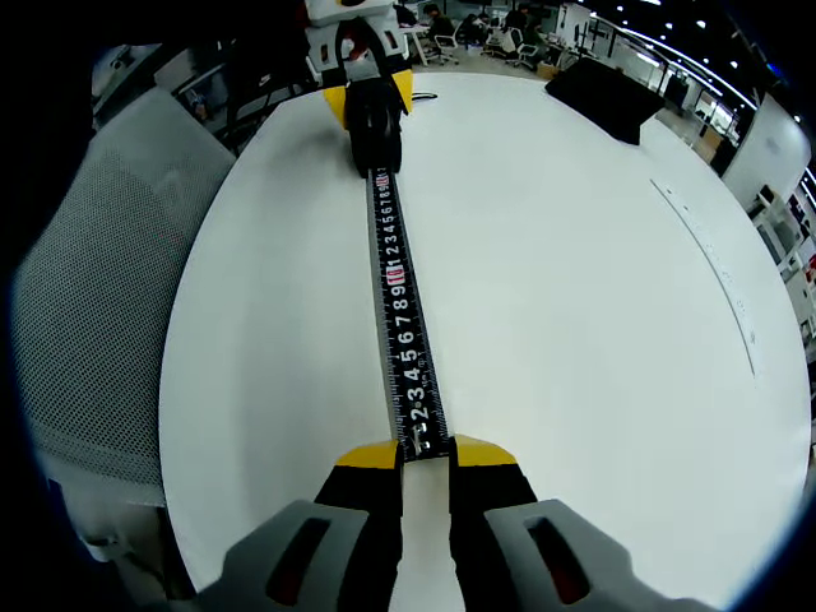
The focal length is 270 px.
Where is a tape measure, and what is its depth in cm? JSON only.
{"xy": [415, 400], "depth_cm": 12.7}
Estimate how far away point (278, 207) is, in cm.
21.5
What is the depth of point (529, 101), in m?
0.33
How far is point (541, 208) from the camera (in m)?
0.20
